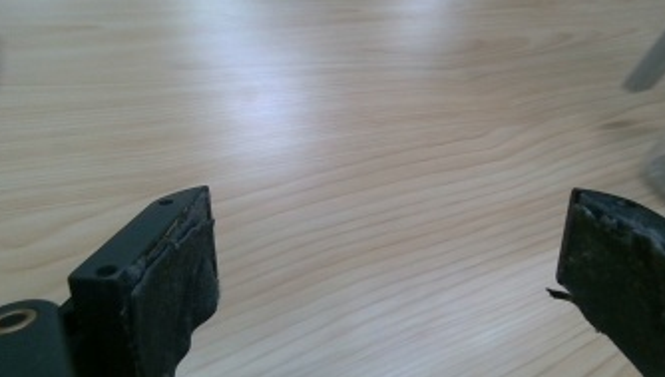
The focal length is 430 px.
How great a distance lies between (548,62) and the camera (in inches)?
12.10

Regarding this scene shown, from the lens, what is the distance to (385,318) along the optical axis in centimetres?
14.6

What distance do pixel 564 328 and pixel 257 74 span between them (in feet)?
0.633

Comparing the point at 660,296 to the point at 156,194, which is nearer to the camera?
the point at 660,296

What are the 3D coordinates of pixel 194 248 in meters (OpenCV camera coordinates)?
(-0.027, 0.012, 0.086)

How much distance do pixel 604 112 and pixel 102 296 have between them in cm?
29.6

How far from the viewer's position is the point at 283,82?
241mm

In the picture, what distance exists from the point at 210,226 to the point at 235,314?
0.057 meters

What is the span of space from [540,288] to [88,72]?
23.5 centimetres

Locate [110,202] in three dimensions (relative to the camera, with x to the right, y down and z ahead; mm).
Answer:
(-84, 5, 166)

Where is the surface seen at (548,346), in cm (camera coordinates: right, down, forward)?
(7.5, 5.5, 14.5)

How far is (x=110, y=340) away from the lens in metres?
0.065

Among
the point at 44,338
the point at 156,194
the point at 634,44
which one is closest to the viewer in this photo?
the point at 44,338

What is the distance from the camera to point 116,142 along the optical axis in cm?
19.0

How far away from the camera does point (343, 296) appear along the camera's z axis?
0.150 meters

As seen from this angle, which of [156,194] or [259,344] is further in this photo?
[156,194]

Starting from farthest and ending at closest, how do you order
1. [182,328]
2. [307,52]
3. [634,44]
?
1. [634,44]
2. [307,52]
3. [182,328]

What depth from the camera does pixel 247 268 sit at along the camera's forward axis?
153 millimetres

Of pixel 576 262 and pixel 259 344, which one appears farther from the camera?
pixel 259 344

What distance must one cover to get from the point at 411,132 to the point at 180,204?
158 mm

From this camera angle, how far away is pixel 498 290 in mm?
160

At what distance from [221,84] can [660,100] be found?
0.945 ft

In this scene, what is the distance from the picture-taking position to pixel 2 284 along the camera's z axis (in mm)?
137
